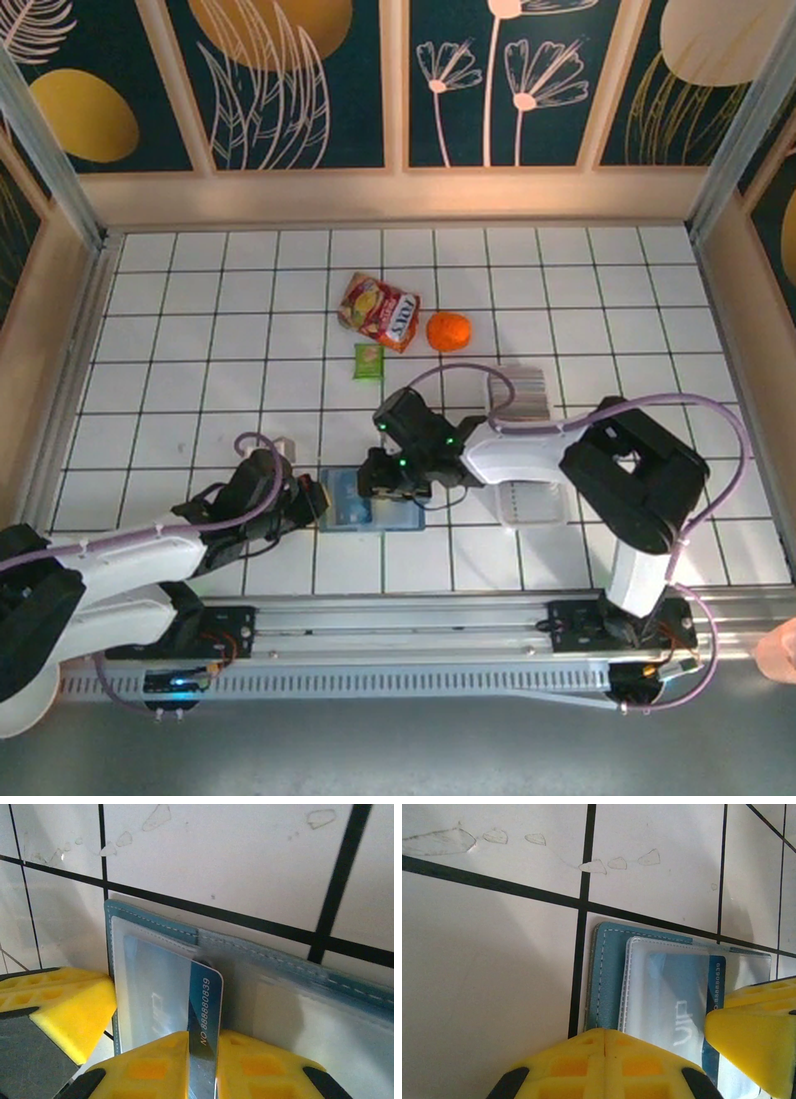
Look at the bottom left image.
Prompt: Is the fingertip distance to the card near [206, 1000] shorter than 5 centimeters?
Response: Yep

